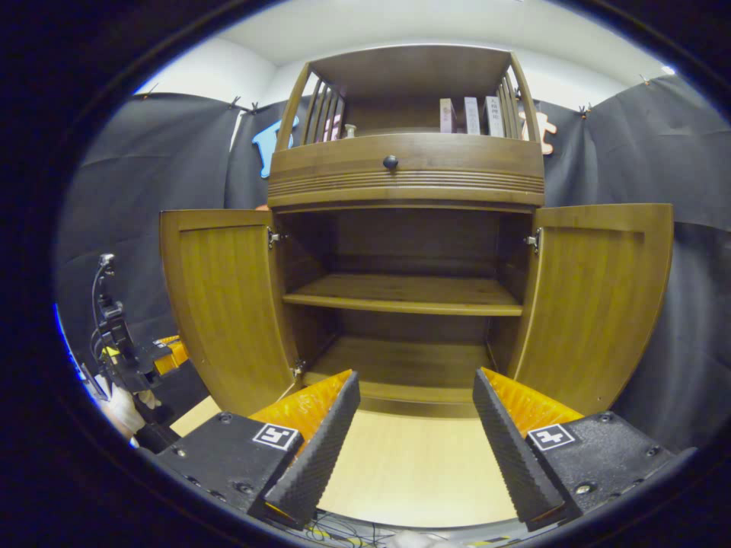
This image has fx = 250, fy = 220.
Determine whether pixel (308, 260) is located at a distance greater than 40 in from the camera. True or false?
false
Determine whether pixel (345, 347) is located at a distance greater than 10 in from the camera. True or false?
true
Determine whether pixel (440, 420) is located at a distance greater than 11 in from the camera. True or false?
true
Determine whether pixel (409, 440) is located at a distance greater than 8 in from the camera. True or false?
true
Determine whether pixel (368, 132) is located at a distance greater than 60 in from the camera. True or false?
false
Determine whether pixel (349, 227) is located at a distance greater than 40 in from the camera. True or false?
false
